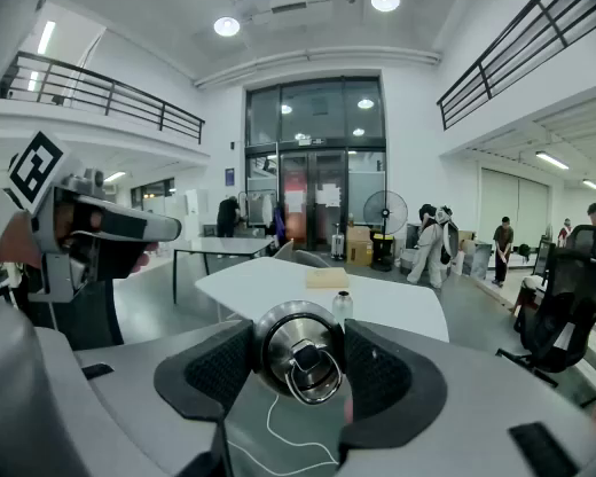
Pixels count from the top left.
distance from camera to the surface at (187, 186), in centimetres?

~440.8 cm.

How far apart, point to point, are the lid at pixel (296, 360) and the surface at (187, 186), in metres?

~5.614 m.

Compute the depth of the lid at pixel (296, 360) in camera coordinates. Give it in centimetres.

~8.8 cm.

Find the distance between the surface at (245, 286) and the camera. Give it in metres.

~0.878 m.

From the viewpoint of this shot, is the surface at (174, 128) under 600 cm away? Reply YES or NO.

YES.

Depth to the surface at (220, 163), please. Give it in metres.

~4.079 m.

